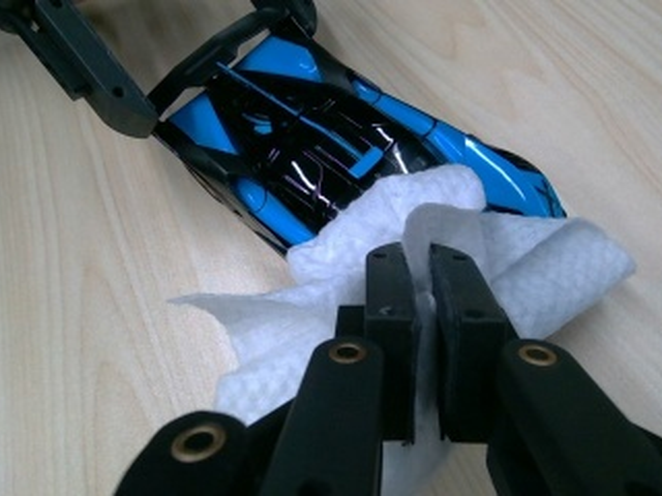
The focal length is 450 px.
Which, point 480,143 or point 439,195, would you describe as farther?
point 480,143

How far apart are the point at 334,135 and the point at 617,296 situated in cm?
9.9

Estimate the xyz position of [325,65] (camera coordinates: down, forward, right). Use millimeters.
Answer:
(-65, 159, -1)

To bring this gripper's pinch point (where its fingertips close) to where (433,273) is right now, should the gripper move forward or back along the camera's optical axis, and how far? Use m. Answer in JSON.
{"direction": "back", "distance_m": 0.022}

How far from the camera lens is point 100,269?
0.574 ft

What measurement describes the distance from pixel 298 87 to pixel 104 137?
0.344 feet

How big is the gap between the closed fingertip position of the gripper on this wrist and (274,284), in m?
0.058

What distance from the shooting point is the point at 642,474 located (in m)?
0.043

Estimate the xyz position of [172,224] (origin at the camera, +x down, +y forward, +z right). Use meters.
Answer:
(-0.009, 0.177, -0.060)

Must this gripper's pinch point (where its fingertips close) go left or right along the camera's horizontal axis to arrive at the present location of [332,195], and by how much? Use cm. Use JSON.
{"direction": "left", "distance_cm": 1.8}

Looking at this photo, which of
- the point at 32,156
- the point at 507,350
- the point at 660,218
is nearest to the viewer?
the point at 507,350

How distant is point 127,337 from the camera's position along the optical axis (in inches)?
6.24

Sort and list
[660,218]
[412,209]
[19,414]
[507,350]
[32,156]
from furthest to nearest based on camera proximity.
1. [32,156]
2. [19,414]
3. [660,218]
4. [412,209]
5. [507,350]

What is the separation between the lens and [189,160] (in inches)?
6.00

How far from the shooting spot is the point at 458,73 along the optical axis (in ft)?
0.593

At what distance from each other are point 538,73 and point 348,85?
0.079 metres

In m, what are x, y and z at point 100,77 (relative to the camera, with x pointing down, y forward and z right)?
(-0.049, 0.135, -0.066)

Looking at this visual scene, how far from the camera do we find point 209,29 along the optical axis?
0.756ft

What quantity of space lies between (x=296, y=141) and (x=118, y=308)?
8.7cm

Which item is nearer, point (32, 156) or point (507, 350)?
point (507, 350)

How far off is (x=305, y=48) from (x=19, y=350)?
14.7 centimetres

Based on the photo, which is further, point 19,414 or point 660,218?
point 19,414

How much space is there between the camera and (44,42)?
138 mm

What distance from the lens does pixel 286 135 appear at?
147mm

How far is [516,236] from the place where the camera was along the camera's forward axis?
102 mm

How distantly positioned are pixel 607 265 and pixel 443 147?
0.196 ft

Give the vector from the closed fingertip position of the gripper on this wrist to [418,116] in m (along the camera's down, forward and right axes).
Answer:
(-0.049, 0.032, 0.010)
